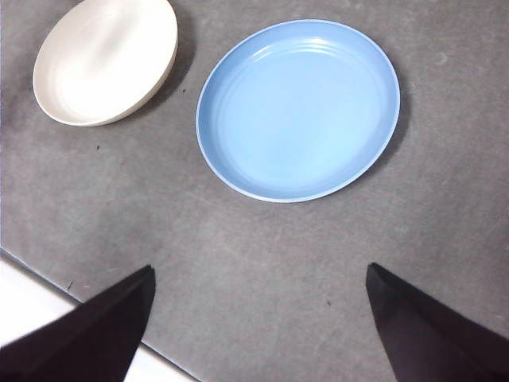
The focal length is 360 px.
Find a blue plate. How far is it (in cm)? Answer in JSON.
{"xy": [299, 107], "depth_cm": 37.1}
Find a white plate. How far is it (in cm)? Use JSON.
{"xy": [103, 60], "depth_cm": 46.1}
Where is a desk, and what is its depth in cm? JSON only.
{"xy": [262, 238], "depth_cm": 34.3}
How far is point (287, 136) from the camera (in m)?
0.364
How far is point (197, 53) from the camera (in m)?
0.435
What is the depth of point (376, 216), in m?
0.322
